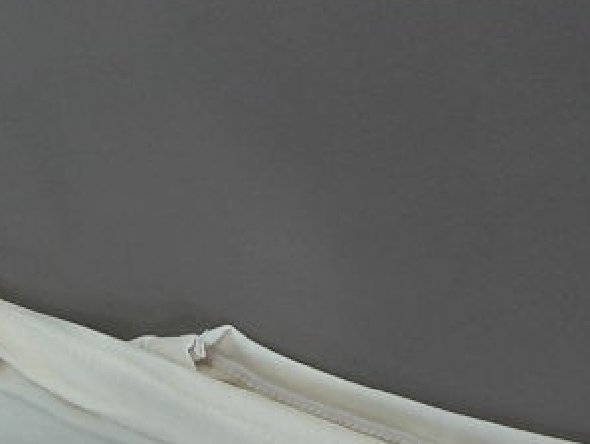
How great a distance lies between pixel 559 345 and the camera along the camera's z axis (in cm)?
29.3

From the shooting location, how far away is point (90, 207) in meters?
0.32

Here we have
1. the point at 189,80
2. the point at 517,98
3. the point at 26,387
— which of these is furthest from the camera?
the point at 26,387

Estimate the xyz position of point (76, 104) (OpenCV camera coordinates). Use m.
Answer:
(-0.077, -0.041, 0.315)

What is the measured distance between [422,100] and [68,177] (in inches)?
4.96

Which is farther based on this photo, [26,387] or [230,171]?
[26,387]

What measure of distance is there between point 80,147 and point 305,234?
8.5 centimetres

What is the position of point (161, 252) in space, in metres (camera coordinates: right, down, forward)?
(-0.046, 0.011, 0.317)

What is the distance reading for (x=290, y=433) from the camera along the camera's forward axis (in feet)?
1.01

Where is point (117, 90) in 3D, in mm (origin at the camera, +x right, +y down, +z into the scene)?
(-61, -45, 311)

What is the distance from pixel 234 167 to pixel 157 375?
7.6 cm

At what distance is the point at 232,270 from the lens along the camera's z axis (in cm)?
31.2

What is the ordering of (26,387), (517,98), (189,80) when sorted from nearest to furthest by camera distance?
1. (517,98)
2. (189,80)
3. (26,387)

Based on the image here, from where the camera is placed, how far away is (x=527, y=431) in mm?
299

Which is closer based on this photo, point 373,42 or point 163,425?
point 373,42

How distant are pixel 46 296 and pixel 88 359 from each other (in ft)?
0.09

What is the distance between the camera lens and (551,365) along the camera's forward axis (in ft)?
0.97

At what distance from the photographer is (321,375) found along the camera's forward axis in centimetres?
31.0

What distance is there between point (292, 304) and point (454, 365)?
55 mm

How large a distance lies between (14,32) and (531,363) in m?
0.21

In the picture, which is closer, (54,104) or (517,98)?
(517,98)

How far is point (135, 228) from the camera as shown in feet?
1.04

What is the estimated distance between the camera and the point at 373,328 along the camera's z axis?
305 millimetres
